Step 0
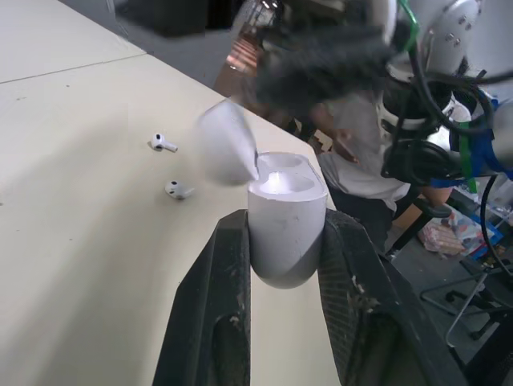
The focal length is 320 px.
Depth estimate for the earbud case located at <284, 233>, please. About 7.8 cm.
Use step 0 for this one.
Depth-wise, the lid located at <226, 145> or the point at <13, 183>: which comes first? The lid located at <226, 145>.
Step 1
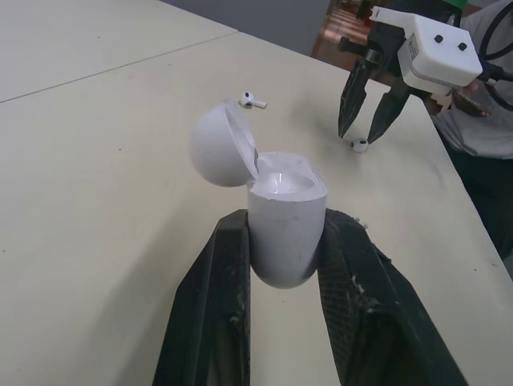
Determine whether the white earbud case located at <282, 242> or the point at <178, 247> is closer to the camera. The white earbud case located at <282, 242>.
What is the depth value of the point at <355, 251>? About 6.9 cm.
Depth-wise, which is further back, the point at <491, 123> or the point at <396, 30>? The point at <491, 123>.
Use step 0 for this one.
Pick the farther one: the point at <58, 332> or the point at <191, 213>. The point at <191, 213>.
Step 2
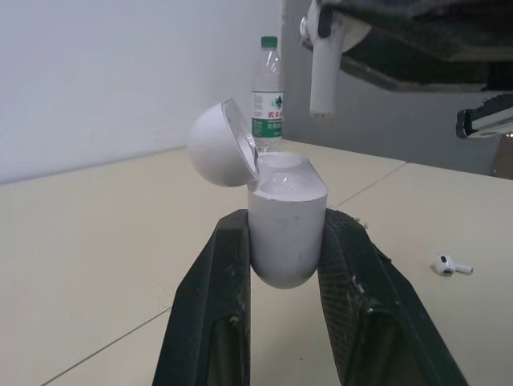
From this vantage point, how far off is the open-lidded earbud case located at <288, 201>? About 7.3 cm.
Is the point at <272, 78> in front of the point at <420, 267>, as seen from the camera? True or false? False.
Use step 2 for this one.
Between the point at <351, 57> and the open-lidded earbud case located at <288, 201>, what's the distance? About 4.6 cm.
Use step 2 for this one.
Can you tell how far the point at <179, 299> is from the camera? About 6.3 cm.
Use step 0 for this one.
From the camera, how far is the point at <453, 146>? About 30.9 cm.
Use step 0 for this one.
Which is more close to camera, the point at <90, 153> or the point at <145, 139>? The point at <90, 153>.
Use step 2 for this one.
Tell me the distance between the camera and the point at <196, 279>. About 6.6 cm.
